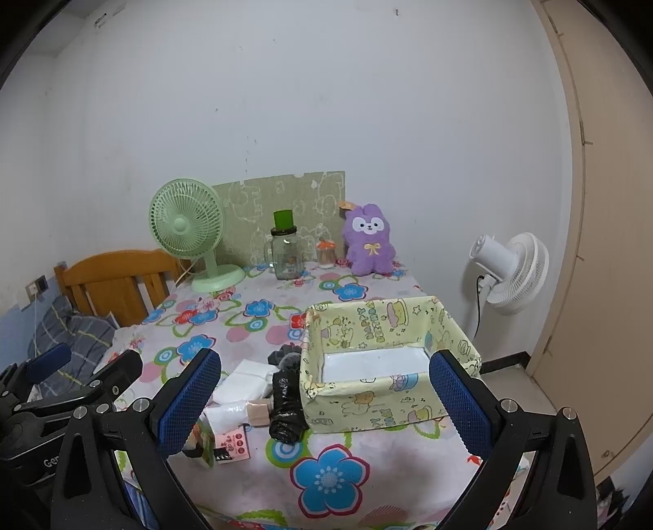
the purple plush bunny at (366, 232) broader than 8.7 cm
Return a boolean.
true
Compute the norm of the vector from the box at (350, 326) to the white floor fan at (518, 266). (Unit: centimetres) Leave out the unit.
62.5
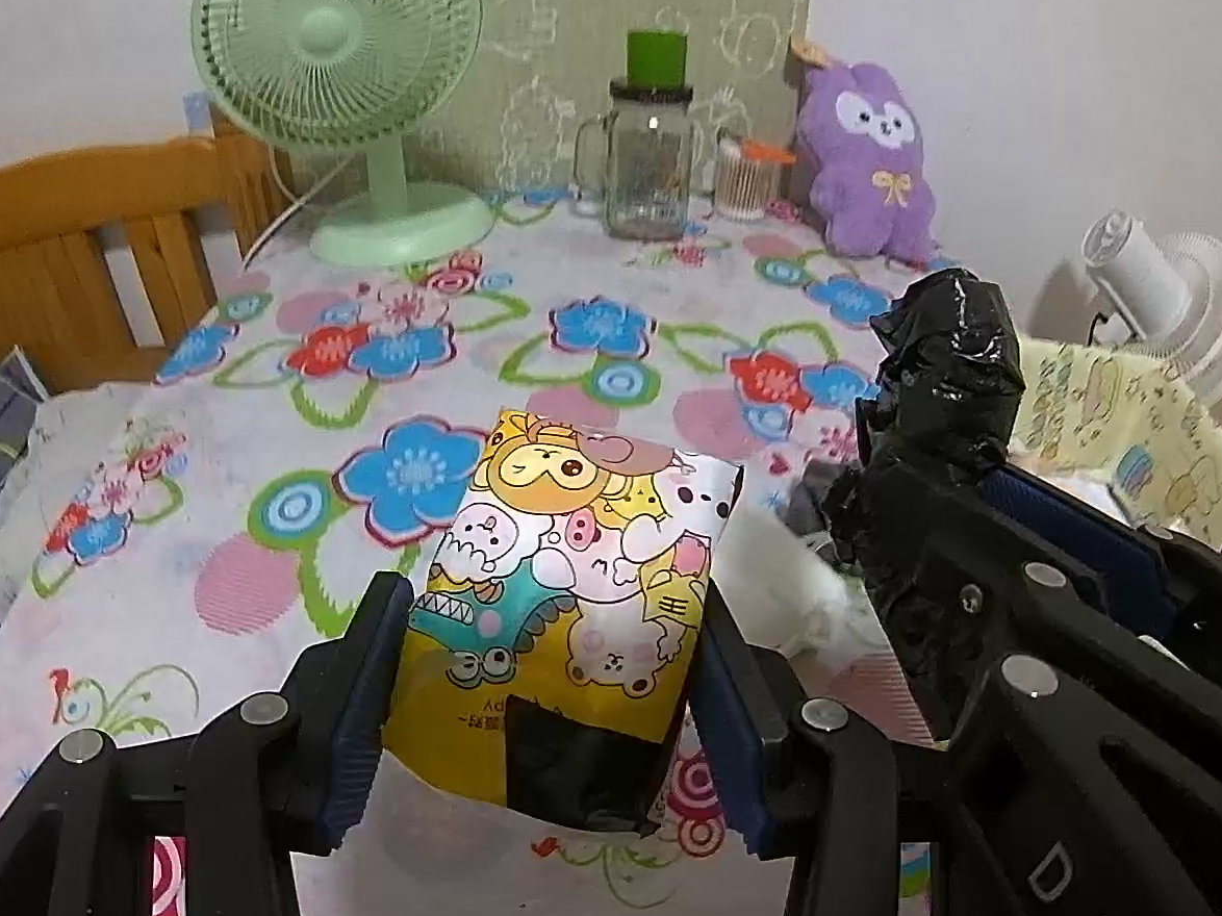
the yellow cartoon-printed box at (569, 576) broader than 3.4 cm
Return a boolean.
true
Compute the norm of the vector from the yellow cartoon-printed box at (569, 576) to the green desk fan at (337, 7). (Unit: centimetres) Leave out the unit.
41.2
